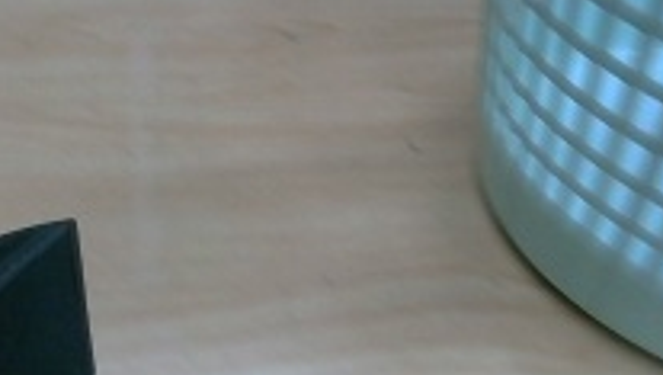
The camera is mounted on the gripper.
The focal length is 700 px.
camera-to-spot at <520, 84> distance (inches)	7
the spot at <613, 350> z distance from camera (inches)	7
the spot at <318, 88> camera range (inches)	11
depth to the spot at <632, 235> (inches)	7
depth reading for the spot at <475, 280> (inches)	8
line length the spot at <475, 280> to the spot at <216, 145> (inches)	4
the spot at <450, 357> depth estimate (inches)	7
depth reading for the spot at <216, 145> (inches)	10
